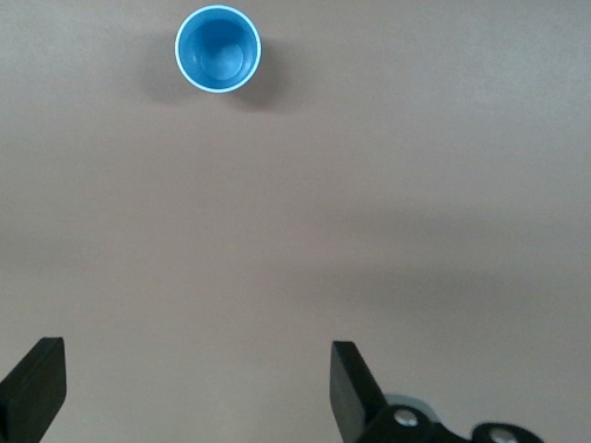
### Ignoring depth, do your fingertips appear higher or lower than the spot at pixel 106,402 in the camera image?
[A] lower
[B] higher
B

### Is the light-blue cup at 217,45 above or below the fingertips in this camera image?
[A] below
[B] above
B

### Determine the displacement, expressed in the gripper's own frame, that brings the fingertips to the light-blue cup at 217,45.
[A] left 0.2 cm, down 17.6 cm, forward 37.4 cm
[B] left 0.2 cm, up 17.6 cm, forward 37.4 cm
B

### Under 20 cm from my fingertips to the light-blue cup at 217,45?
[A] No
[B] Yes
A

